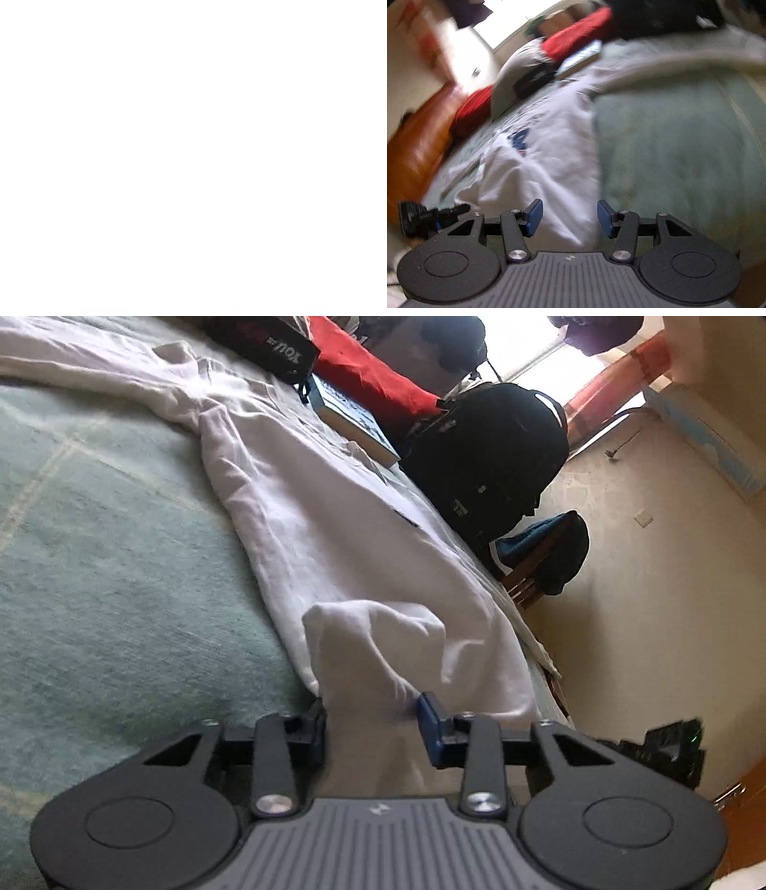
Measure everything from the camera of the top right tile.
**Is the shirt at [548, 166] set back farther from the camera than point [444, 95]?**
No

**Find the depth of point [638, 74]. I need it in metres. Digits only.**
0.266

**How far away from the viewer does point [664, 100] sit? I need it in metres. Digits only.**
0.202

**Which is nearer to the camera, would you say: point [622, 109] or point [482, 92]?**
point [622, 109]

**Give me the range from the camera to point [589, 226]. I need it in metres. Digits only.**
0.161

